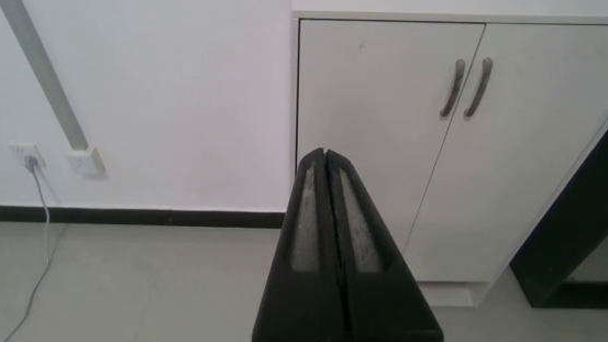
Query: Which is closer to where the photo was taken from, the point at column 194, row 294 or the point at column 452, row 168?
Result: The point at column 452, row 168
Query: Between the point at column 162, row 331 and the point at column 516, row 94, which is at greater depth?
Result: The point at column 162, row 331
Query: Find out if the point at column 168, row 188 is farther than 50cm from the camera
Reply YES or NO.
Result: YES
